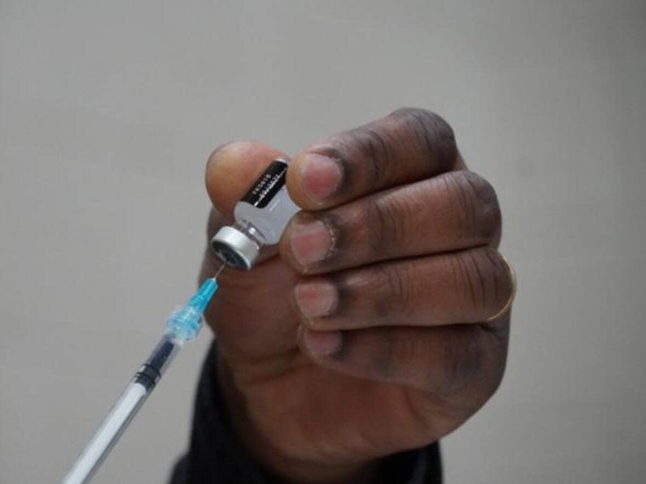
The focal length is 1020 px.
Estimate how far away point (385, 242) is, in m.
0.282
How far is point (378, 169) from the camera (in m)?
0.284
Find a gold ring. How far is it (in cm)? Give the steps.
Pixel: (511, 296)
Opposite edges: (497, 319), (510, 264)
Apparent size = sqrt((510 - 497)^2 + (319 - 264)^2) = 57 px
Physical size ≈ 1.7 cm
Depth = focal length * physical size / apparent size = 1020 * 1.7 / 57 = 30.4 cm
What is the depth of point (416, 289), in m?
0.284
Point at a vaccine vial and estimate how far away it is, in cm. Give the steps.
Pixel: (257, 219)
Opposite edges: (229, 265), (288, 162)
Apparent size = sqrt((288 - 229)^2 + (265 - 162)^2) = 119 px
Physical size ≈ 3.3 cm
Depth = focal length * physical size / apparent size = 1020 * 3.3 / 119 = 28.3 cm
